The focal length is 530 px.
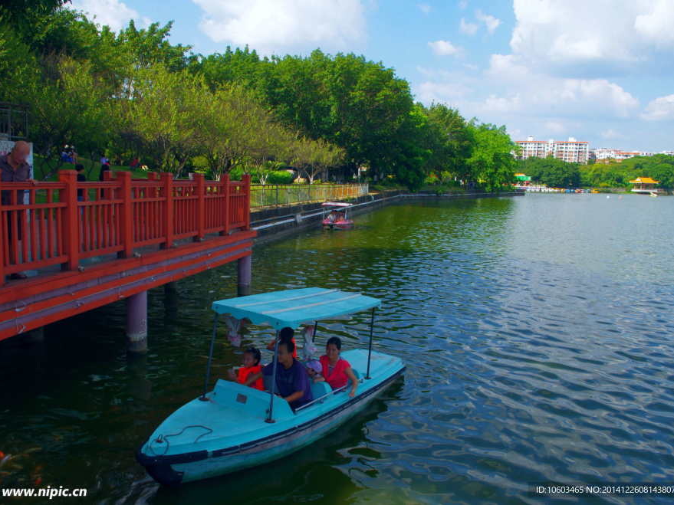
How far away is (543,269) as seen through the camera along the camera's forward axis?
22720mm

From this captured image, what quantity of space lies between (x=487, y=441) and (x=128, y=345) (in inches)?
265

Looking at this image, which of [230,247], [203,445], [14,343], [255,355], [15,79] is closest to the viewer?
[203,445]

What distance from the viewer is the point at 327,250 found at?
25.5 meters

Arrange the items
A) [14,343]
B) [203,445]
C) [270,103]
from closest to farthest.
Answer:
[203,445] < [14,343] < [270,103]

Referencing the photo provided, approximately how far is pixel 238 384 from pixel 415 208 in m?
54.8

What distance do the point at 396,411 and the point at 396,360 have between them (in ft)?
4.09

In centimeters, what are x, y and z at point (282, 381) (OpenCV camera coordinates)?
(-77, 182, 743)

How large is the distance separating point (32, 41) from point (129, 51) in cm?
1564

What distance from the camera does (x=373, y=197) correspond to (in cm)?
6001

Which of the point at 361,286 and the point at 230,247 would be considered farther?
the point at 361,286

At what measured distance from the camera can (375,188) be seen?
2753 inches

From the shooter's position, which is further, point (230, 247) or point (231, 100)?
point (231, 100)

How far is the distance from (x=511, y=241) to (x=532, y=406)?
81.9ft

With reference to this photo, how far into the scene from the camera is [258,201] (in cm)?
2900

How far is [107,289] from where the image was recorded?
847cm

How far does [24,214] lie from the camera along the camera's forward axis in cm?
671

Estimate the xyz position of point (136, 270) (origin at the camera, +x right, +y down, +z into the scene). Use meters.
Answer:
(-3.56, 0.31, 9.19)

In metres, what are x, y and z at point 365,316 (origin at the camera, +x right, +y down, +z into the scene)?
(0.75, 1.71, 14.00)

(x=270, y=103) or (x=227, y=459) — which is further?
(x=270, y=103)

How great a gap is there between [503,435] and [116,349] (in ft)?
24.2

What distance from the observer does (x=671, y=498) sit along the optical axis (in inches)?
271

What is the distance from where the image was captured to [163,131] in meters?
26.0
